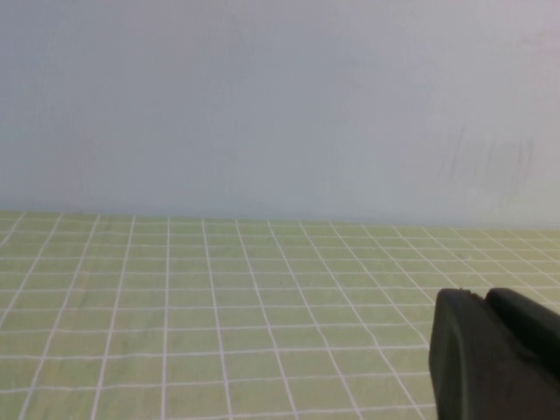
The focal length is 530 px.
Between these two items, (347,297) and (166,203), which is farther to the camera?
(166,203)

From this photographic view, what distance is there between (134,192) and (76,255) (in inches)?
6.21

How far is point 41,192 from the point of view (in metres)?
0.754

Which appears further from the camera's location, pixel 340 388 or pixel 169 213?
pixel 169 213

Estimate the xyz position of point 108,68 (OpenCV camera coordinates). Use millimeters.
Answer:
(-220, -195, 698)

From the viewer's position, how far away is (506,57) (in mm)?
782

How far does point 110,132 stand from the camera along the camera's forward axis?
0.734m

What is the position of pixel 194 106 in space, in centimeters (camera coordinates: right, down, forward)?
(-11.4, -15.4, 73.8)

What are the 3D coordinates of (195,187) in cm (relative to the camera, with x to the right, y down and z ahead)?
(-12.1, -4.4, 78.9)

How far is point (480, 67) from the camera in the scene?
0.783 meters

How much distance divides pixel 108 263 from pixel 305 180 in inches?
12.80

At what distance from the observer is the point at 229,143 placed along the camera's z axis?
2.522ft

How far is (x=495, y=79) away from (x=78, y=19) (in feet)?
1.935

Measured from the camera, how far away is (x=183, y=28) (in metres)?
0.692

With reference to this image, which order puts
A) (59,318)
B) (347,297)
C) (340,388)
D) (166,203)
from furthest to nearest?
1. (166,203)
2. (347,297)
3. (59,318)
4. (340,388)

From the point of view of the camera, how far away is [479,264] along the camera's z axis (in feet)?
2.428

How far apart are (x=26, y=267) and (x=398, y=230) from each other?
1.760 feet

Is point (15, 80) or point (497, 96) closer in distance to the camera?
point (15, 80)

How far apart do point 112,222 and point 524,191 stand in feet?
2.171

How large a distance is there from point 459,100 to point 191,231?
44.5cm

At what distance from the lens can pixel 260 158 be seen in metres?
0.787

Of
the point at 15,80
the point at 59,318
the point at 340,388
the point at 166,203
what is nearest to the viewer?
the point at 340,388

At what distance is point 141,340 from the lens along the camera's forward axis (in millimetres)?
486
